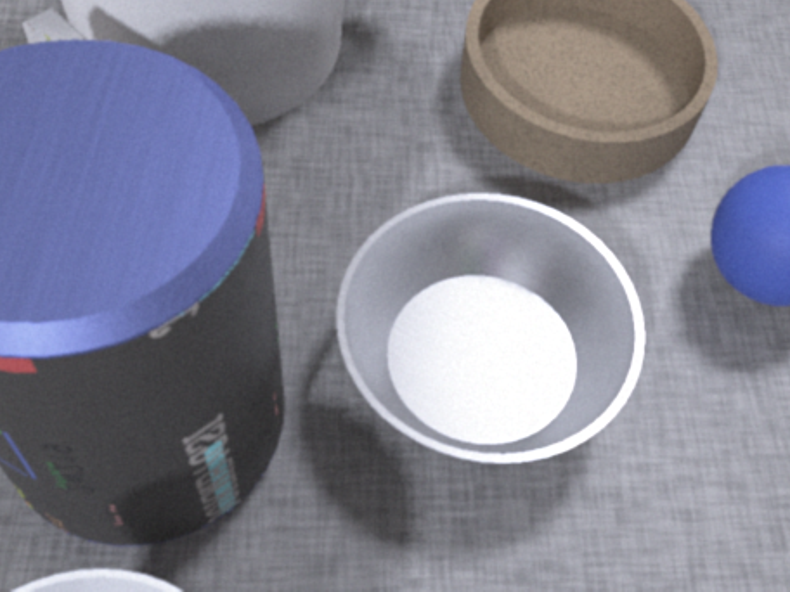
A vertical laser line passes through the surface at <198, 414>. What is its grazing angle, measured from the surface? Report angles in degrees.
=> 0
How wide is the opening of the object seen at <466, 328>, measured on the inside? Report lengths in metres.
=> 0.08
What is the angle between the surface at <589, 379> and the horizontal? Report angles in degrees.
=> 54
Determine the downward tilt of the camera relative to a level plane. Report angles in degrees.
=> 59
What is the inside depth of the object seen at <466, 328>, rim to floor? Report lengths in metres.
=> 0.02
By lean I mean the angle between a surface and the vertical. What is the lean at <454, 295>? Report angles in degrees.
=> 90
